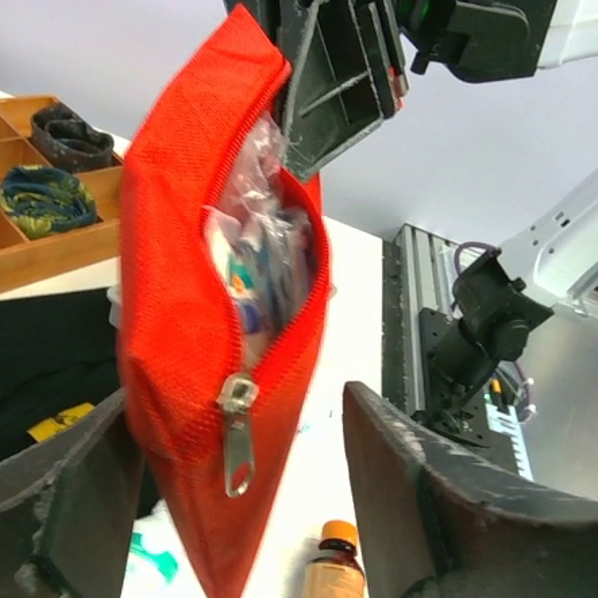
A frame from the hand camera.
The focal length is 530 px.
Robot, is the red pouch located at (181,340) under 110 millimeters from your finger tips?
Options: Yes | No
Yes
